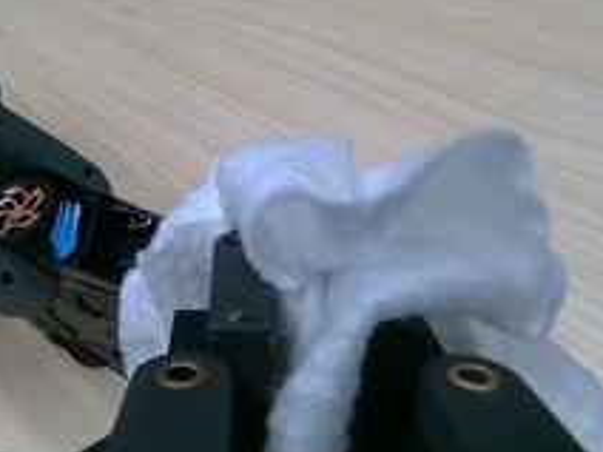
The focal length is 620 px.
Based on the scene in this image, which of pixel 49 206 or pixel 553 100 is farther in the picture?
pixel 553 100

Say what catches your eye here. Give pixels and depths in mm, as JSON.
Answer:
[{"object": "soft wipe", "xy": [368, 231], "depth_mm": 87}]

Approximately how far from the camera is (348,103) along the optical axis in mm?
264

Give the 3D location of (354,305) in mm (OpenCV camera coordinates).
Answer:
(7, 10, 82)

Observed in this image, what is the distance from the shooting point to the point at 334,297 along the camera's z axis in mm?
85

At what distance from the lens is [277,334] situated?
86 millimetres

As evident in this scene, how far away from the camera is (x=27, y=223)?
14.5cm

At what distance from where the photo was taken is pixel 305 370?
0.260ft

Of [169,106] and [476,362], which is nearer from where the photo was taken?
[476,362]

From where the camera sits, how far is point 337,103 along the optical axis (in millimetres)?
264

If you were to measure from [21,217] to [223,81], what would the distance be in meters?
0.155

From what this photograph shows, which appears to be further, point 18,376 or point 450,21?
point 450,21

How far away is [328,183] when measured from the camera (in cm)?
8.7

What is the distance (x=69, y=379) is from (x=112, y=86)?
0.157m

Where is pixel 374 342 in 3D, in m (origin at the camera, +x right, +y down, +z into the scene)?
(0.009, 0.015, 0.080)

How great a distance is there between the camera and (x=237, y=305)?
7.7cm

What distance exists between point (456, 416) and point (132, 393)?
0.033m
